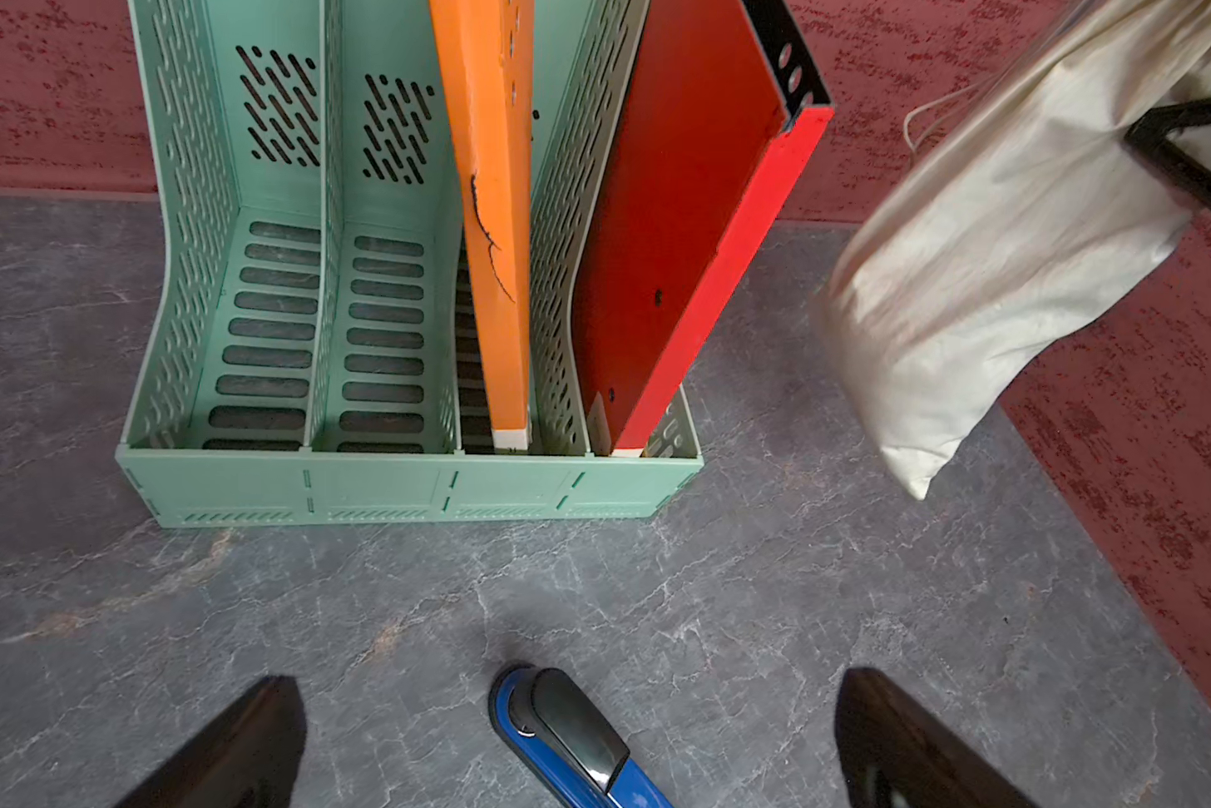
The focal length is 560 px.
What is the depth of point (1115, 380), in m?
0.623
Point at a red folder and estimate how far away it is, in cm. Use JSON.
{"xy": [728, 101], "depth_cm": 20.6}
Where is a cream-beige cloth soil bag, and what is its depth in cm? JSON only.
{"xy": [1027, 223], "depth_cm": 30.7}
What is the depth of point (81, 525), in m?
0.321
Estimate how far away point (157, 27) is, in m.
0.280
